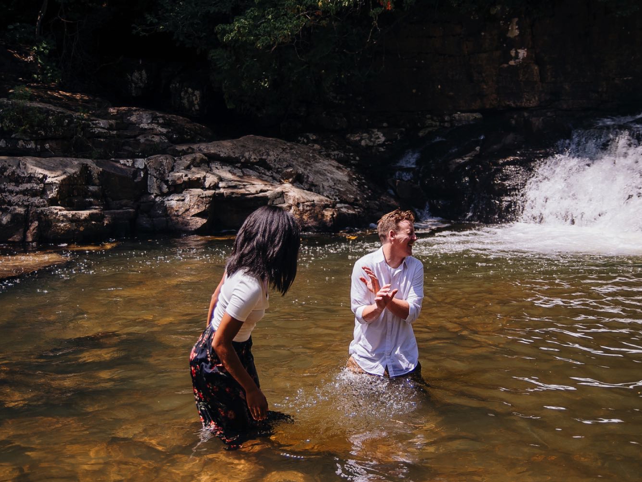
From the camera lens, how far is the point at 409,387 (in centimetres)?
392

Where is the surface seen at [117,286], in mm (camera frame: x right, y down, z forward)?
(-2763, 609, 7678)

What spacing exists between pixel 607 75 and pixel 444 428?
595 inches

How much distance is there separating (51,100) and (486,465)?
14.5m

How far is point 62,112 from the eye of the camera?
517 inches

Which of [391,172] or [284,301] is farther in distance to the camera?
[391,172]

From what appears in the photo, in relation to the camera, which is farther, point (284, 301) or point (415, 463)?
point (284, 301)

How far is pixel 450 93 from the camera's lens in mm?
16679

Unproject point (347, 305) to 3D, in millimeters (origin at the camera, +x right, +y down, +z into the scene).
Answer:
(311, 768, 6753)

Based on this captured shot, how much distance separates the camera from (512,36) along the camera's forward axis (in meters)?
15.8

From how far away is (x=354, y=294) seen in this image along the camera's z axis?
12.4 feet

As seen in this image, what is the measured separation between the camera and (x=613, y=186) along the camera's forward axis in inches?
515

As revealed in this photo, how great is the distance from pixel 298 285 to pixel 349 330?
6.88 feet

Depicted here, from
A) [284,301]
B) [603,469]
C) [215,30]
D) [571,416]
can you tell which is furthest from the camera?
[215,30]

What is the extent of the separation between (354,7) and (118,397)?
13.0 metres

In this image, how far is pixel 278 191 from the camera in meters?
12.4

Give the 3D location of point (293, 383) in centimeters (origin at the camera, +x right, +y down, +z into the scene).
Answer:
(-22, 111, 444)

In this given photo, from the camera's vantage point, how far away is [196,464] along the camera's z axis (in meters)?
3.13

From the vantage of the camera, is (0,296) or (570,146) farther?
(570,146)

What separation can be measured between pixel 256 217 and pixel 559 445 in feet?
7.24

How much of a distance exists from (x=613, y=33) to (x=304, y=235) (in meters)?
10.5

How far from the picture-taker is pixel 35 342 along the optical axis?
5.37 meters

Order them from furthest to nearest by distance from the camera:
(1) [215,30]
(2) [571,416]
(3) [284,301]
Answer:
1. (1) [215,30]
2. (3) [284,301]
3. (2) [571,416]
